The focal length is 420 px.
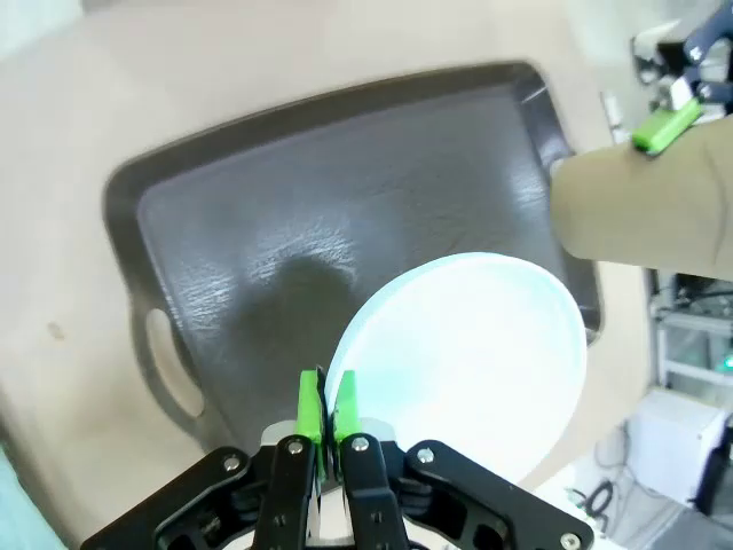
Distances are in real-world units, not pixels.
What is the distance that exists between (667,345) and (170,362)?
2.311 m

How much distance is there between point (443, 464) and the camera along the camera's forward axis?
3.96 inches

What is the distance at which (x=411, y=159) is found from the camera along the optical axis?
327mm

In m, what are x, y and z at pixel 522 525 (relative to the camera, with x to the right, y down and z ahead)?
(0.037, 0.055, 0.078)

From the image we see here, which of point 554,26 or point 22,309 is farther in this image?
point 554,26

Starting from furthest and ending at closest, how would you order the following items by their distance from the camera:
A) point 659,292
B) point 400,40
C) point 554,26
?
1. point 659,292
2. point 554,26
3. point 400,40

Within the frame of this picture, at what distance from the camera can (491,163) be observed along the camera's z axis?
1.145 feet

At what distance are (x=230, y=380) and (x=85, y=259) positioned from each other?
14.6 centimetres

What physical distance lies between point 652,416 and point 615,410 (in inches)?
63.64

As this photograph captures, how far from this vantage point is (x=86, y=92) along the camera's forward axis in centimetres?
25.0

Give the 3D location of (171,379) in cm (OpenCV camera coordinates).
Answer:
(-14.2, 7.3, 29.0)

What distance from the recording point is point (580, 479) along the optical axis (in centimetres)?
164.4

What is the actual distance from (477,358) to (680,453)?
2.057 meters

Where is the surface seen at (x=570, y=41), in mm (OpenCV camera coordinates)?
(244, -276, 376)

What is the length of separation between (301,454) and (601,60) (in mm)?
2093

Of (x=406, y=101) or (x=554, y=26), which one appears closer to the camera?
(x=406, y=101)

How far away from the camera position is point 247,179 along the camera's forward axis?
0.959 ft

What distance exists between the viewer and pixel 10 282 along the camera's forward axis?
0.245 meters

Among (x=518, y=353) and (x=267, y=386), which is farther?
(x=267, y=386)

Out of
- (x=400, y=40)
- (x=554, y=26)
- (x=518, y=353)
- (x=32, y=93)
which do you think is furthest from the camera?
(x=554, y=26)

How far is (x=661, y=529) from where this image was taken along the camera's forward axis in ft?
6.609

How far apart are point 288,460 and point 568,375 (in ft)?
0.407

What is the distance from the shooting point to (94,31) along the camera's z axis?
243 mm
